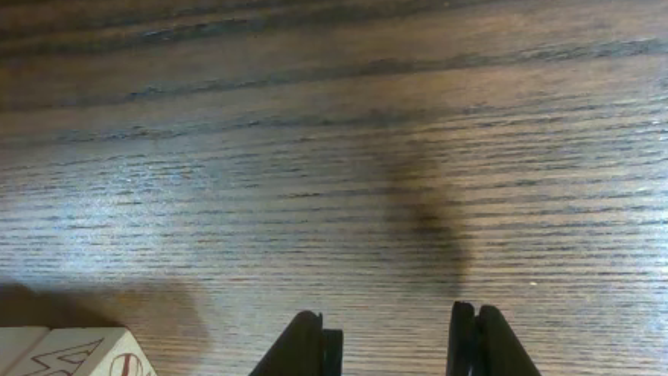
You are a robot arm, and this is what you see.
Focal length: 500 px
distance camera to the spot at pixel (630, 221) (centimetres) = 8.8
the spot at pixel (510, 0) camera depth (centimetres) = 7.5
sensor-to-spot at pixel (162, 294) distance (centimetres) = 13.5
farther item, the spot at pixel (248, 320) vs the spot at pixel (522, 209) = spot at pixel (248, 320)
